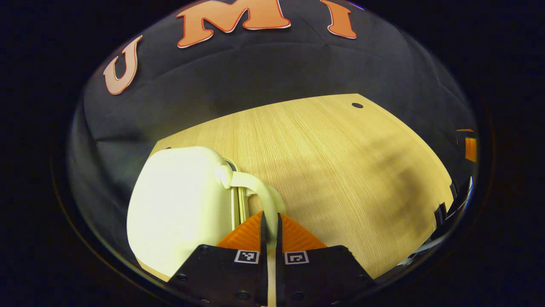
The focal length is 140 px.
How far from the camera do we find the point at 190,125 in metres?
0.54

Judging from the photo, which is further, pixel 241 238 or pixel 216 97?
pixel 216 97

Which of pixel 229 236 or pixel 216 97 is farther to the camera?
pixel 216 97

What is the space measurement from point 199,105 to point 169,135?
0.862 ft

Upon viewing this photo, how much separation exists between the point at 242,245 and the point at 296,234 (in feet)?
0.15

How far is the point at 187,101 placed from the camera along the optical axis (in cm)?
42.4

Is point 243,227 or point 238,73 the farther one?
point 238,73

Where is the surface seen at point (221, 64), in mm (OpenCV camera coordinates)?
(-171, -354, 342)

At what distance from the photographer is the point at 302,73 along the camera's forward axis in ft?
1.30

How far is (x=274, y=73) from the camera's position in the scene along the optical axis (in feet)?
1.34

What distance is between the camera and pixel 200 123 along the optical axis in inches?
21.47

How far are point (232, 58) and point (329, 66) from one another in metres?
0.34

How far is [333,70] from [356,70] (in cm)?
11.0

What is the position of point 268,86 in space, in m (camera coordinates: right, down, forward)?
(-0.013, -0.304, 0.465)

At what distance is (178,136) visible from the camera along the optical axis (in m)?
0.54

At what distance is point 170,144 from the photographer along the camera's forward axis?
511 millimetres

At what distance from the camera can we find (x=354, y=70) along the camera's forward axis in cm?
36.0
